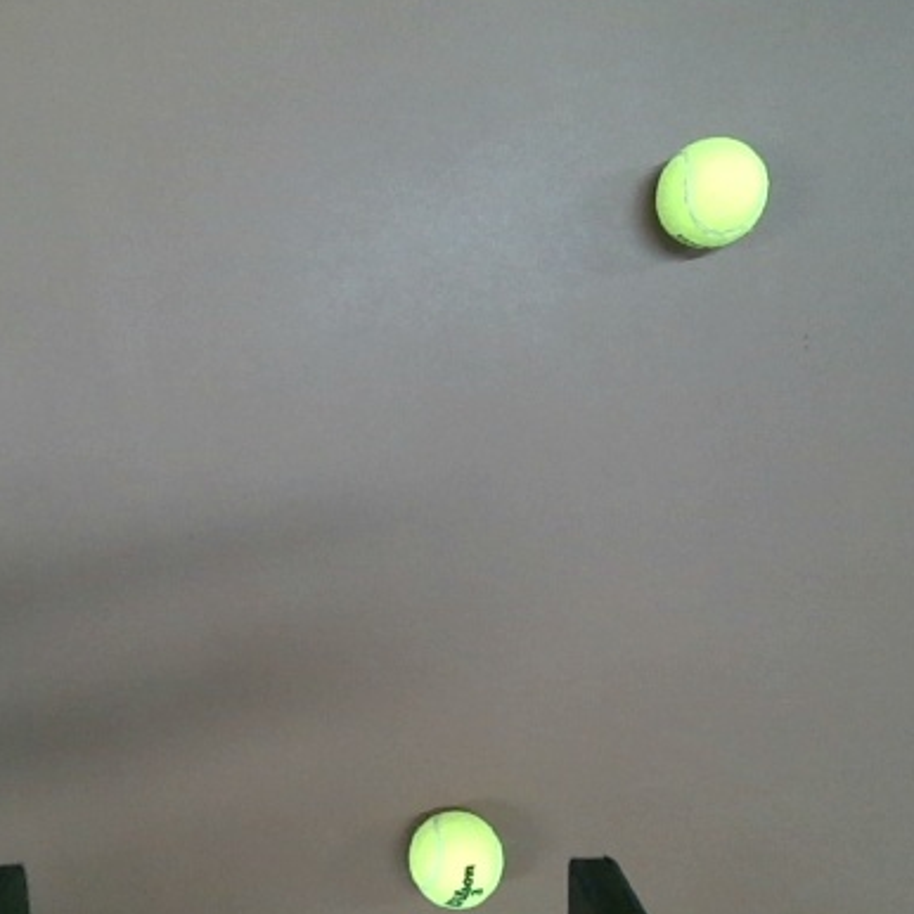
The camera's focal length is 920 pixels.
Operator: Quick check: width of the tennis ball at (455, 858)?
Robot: 70 mm
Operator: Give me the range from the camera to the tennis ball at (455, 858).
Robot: 648 mm
